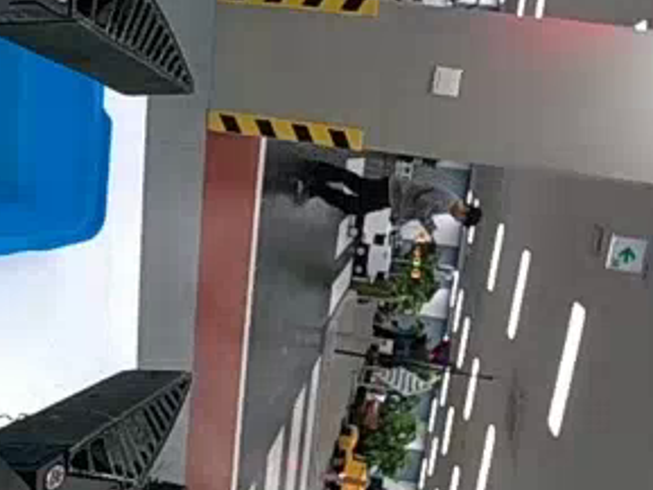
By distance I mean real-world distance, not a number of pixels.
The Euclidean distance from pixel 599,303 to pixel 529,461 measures 2.35 meters.
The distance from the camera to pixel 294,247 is 4.86 meters.
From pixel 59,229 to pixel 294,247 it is 4.41 meters.
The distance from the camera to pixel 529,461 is 5.23 meters.
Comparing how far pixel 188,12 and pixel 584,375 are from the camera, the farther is pixel 584,375.
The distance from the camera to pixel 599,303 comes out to 3.86 meters.
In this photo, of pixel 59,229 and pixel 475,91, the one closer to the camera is pixel 59,229.
